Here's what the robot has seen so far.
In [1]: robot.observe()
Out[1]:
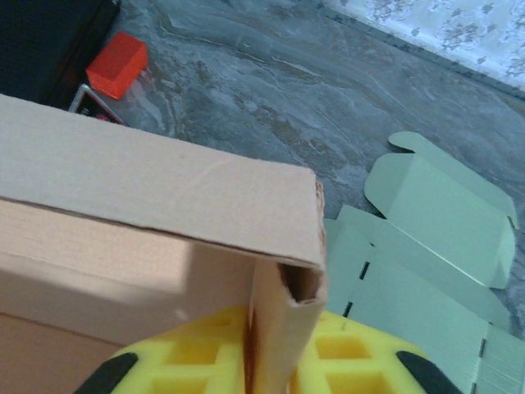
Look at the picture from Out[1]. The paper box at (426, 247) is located 12.3 in from the end effector's fingertips.
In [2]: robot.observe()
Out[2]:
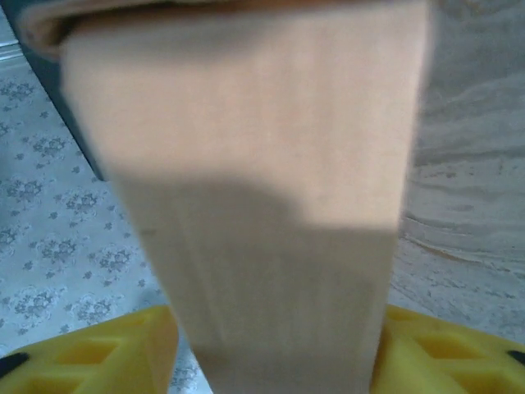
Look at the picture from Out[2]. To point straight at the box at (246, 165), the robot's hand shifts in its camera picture up.
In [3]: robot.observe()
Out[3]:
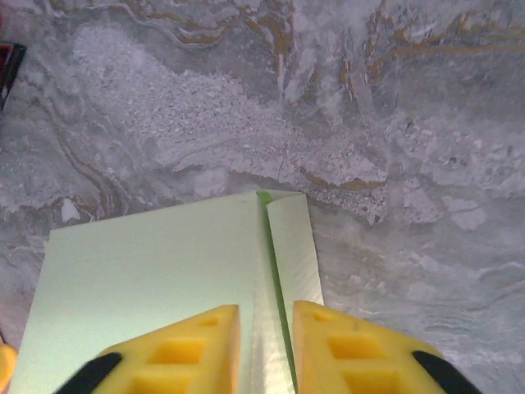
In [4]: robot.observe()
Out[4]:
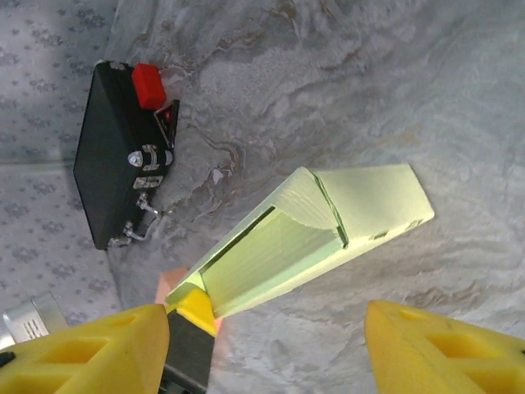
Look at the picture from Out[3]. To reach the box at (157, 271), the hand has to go left.
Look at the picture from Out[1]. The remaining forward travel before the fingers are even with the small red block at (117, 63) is 10.6 in.
